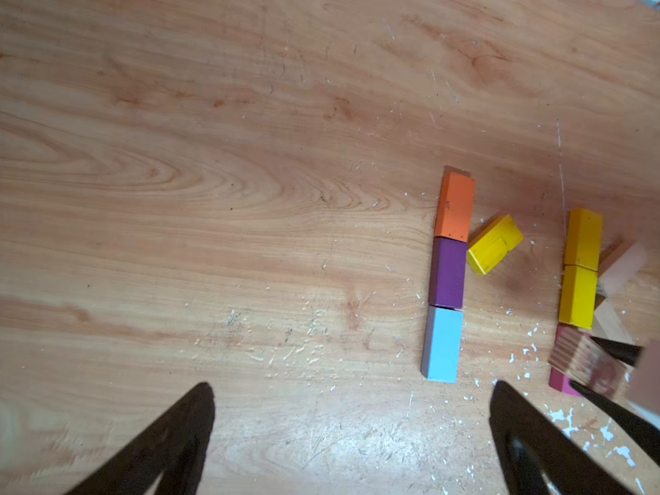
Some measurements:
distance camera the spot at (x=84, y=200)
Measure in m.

Maybe 0.23 meters.

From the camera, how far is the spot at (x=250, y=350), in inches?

9 inches or so.

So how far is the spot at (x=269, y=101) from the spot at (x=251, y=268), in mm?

143 millimeters

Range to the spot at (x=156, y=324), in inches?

9 inches, roughly.

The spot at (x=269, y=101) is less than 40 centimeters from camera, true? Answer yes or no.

Yes.

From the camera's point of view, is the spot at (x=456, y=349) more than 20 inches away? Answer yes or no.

No.

